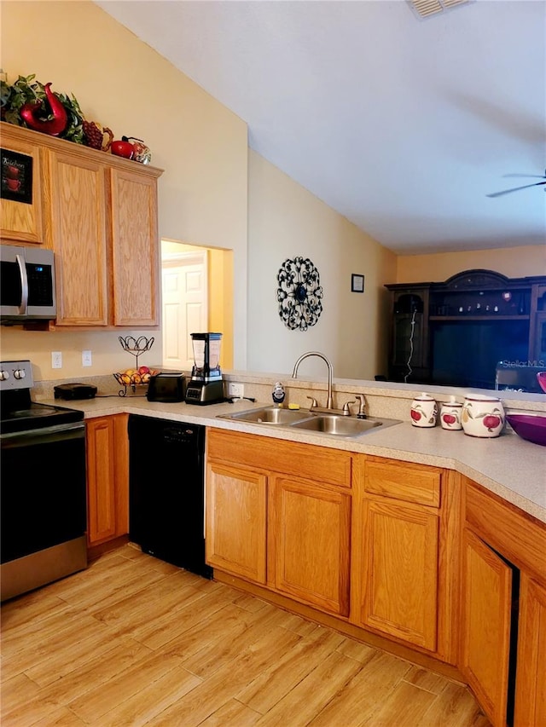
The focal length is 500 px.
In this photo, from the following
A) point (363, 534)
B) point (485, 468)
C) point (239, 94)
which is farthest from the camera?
point (239, 94)

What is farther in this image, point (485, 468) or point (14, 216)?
point (14, 216)

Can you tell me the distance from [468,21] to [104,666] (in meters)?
3.77

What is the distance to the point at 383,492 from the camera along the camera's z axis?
2.02 meters

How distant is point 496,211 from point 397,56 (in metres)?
2.57

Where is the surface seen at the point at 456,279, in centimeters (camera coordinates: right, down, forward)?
(237, -108, 652)

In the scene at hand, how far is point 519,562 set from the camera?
1.46 meters

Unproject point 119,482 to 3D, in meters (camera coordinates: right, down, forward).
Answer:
(-0.92, 0.71, 3.02)

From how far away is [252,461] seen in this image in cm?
245

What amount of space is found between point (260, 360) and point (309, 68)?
8.63 ft

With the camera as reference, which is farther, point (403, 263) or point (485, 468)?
point (403, 263)

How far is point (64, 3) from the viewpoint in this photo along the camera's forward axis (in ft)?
10.4

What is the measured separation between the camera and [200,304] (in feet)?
16.0

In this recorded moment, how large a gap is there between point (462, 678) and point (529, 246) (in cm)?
564

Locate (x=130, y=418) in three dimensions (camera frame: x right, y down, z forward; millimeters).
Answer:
(-844, 325, 3000)

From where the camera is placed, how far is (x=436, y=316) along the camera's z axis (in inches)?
265

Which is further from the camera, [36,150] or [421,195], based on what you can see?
[421,195]

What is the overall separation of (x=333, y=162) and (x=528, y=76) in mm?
1984

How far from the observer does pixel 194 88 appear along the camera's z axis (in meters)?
4.07

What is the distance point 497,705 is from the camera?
157 centimetres

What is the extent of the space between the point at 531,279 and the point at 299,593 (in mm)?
5086

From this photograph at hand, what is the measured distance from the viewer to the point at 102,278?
3059 mm

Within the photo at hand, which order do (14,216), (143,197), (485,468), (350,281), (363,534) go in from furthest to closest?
(350,281)
(143,197)
(14,216)
(363,534)
(485,468)
